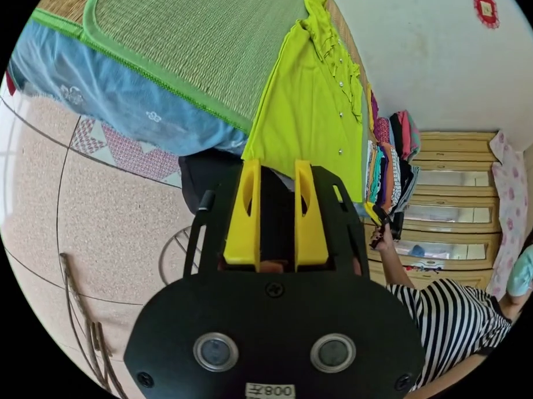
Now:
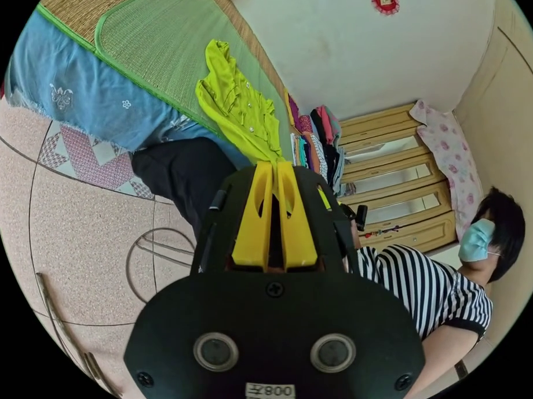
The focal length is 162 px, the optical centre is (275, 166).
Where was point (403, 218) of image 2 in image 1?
[448, 262]
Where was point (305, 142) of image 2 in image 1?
[383, 155]
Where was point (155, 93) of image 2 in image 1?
[202, 105]
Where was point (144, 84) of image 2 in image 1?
[178, 87]
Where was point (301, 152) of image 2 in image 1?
[376, 166]
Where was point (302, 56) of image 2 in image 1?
[395, 51]
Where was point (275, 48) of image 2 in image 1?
[365, 35]
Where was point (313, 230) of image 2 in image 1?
on the gripper
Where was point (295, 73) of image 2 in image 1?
[383, 68]
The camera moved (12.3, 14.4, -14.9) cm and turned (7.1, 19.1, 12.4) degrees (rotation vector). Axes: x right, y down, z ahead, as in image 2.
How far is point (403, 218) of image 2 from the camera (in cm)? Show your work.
Same point in image 1: (448, 262)
Lens distortion: too large to triangulate
Depth ≈ 156.0 cm
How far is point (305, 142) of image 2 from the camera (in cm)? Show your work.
Same point in image 1: (383, 155)
Lens distortion: too large to triangulate
Depth ≈ 134.5 cm
